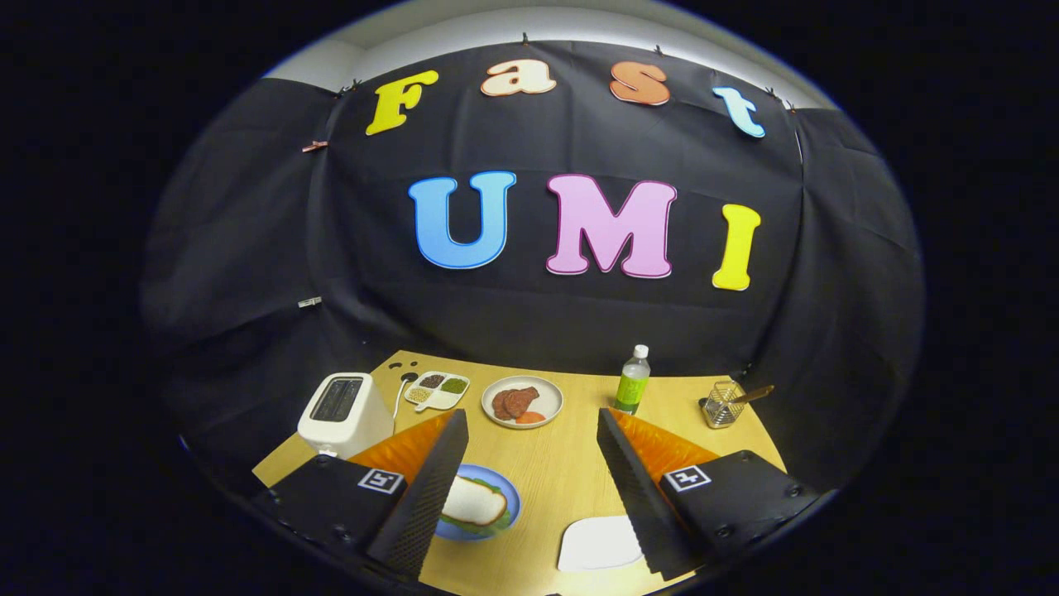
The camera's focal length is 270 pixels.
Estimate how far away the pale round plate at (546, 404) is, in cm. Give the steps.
Physical size: about 20.2 cm
Edge pixels: (481, 402), (563, 402)
Size in the image = 563 - 481 = 82 px
Depth = focal length * physical size / size in the image = 270 * 20.2 / 82 = 66.5 cm
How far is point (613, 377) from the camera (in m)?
0.740
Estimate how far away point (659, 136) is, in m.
0.542
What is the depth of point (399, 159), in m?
0.658
